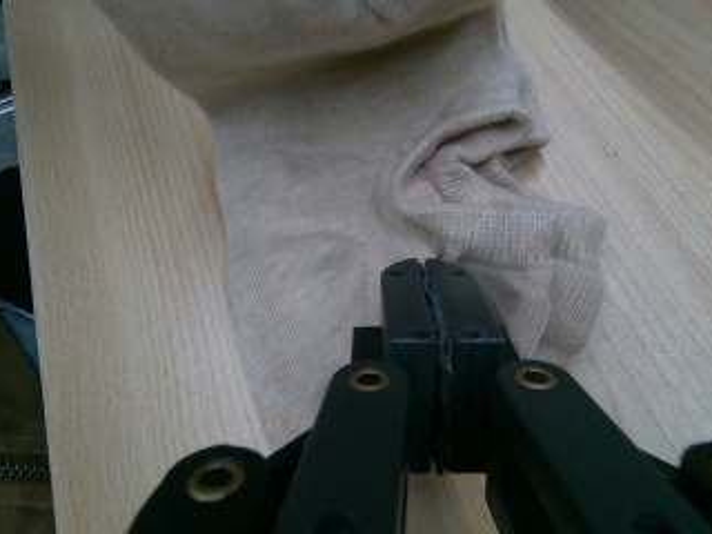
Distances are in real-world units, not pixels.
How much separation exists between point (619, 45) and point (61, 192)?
6.98 inches

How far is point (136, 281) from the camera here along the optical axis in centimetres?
13.6

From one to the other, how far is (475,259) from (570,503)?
5.9 centimetres

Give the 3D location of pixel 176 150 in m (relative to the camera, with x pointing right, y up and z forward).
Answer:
(-0.056, 0.037, 0.153)

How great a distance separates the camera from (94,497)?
113mm

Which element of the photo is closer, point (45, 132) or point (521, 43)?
point (521, 43)

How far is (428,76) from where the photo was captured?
124 millimetres

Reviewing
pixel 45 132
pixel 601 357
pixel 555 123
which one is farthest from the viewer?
pixel 45 132

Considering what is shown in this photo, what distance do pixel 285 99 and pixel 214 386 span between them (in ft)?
0.251

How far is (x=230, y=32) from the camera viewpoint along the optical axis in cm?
11.0

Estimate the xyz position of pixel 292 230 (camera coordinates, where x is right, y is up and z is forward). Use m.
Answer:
(-0.015, 0.009, 0.120)

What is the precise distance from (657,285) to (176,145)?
5.55 inches

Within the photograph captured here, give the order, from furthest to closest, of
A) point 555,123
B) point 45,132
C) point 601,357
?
1. point 45,132
2. point 555,123
3. point 601,357

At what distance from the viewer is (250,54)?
0.382 feet

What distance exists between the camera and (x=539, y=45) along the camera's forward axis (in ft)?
0.478

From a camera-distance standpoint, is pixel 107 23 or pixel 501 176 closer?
pixel 501 176

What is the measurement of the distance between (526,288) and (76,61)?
0.180m

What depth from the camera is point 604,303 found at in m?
0.109

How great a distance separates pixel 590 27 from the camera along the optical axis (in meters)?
0.145

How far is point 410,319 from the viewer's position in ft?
0.234

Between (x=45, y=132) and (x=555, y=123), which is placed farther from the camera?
(x=45, y=132)

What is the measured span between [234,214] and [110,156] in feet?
0.189

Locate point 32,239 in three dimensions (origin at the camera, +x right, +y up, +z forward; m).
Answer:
(-0.097, 0.008, 0.149)
